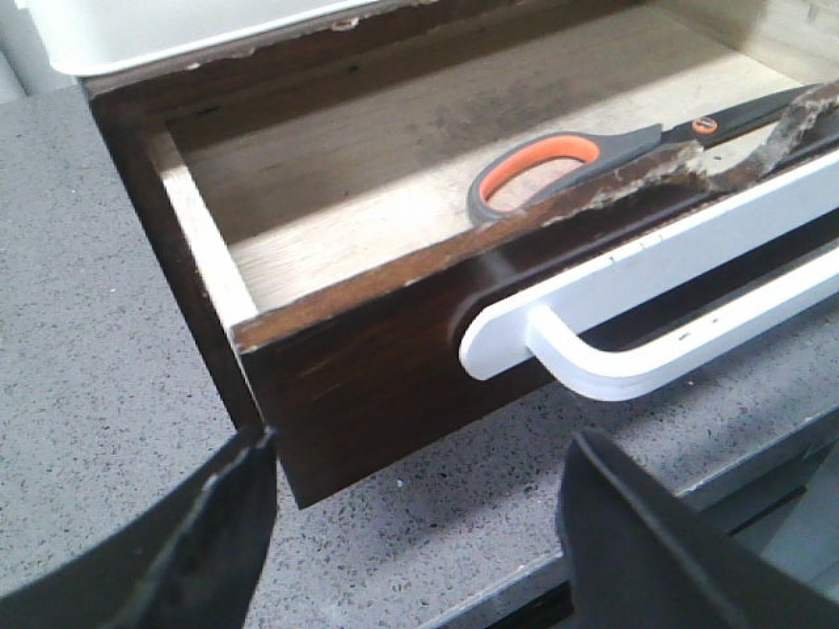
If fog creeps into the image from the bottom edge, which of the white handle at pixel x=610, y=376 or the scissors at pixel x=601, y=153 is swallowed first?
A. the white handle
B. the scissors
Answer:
A
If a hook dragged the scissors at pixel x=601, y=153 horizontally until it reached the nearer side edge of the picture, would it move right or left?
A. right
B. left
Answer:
A
